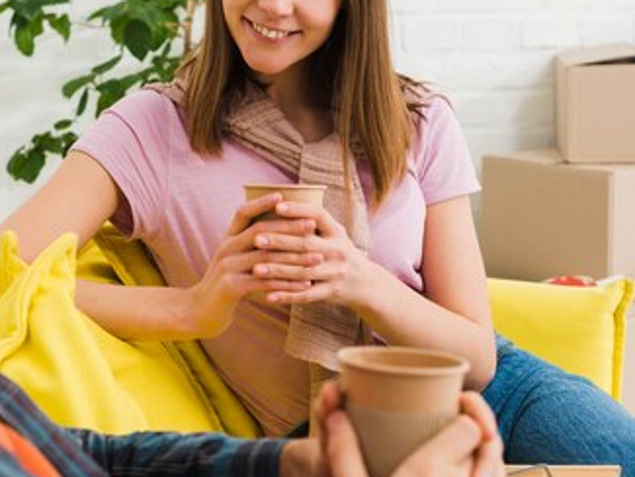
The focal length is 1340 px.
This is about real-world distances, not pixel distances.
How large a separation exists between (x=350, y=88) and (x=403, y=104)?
3.6 inches

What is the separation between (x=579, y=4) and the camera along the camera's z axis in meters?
3.59

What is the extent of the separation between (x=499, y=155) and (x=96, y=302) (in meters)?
1.76

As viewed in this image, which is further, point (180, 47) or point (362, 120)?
point (180, 47)

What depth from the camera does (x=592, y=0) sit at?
142 inches

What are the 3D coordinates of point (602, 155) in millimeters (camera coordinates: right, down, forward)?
(686, -200, 3247)

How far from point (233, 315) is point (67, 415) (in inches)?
14.8

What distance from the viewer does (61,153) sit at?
294cm

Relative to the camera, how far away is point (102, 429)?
1.68 meters

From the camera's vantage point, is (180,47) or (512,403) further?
(180,47)

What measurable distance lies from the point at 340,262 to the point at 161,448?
1.64 ft

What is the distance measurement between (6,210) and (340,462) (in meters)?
2.43

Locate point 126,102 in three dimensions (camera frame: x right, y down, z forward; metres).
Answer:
(-0.29, -0.21, 2.03)

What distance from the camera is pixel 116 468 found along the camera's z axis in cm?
130

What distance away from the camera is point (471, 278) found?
2.01 metres

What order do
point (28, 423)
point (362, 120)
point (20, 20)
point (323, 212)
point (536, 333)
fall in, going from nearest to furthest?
point (28, 423), point (323, 212), point (362, 120), point (536, 333), point (20, 20)

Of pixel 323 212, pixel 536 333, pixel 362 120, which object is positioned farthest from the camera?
pixel 536 333

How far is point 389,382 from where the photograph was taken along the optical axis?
1.02m

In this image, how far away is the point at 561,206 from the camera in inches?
127

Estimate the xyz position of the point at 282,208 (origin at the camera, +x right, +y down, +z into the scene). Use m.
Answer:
(-0.04, -0.04, 1.64)

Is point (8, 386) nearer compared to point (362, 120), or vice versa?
point (8, 386)

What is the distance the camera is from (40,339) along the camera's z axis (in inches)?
66.4

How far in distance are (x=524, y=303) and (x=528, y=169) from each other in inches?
38.4
